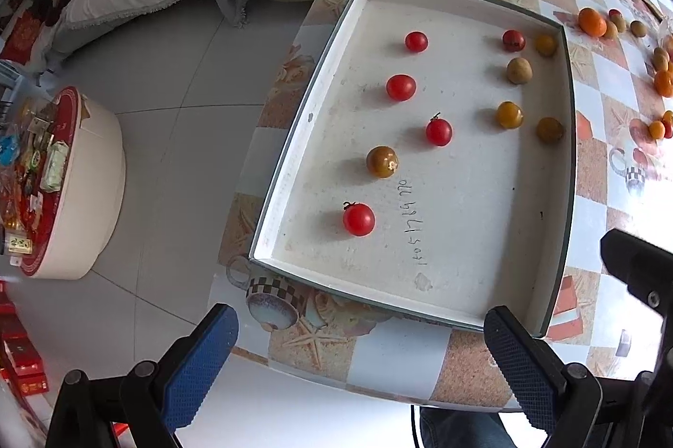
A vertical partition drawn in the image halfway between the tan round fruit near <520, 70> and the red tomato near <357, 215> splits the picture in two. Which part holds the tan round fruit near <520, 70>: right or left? right
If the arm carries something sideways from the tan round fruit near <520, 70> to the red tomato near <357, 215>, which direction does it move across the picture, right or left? left
